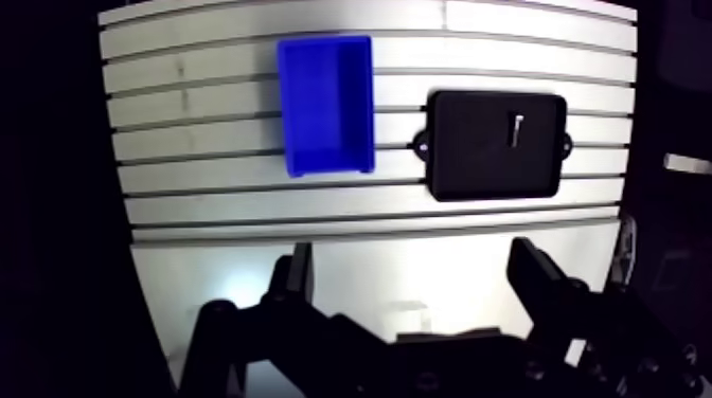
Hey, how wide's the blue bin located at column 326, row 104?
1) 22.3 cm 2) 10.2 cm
2)
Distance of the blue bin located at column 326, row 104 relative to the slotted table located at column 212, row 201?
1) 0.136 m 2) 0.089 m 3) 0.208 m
3)
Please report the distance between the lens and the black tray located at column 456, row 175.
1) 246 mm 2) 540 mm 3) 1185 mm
2)
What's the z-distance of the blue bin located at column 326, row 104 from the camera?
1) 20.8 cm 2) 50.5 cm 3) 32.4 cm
2)
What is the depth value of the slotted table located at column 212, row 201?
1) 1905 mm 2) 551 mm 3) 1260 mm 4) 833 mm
2)
